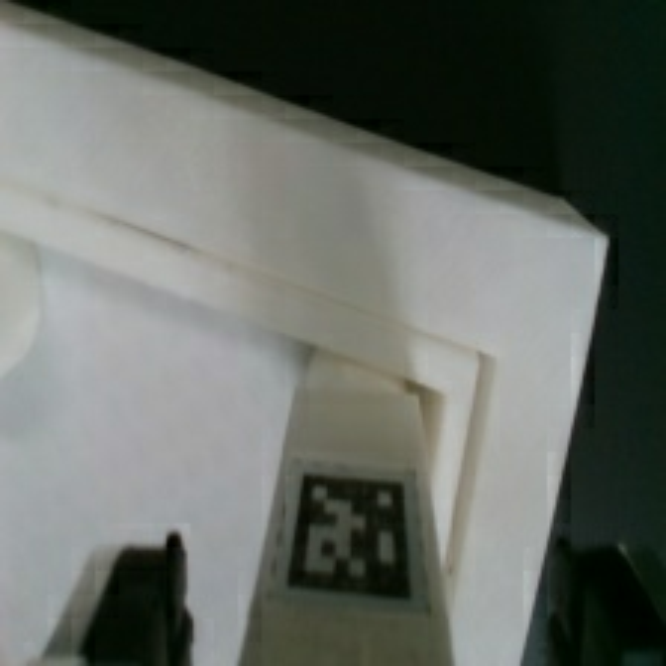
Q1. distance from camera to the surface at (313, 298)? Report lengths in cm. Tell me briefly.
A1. Approximately 11 centimeters.

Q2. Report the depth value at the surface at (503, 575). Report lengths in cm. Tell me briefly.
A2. It's about 12 centimeters away.

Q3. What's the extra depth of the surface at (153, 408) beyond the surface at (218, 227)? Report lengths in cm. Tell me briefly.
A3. It's 4 centimeters farther away.

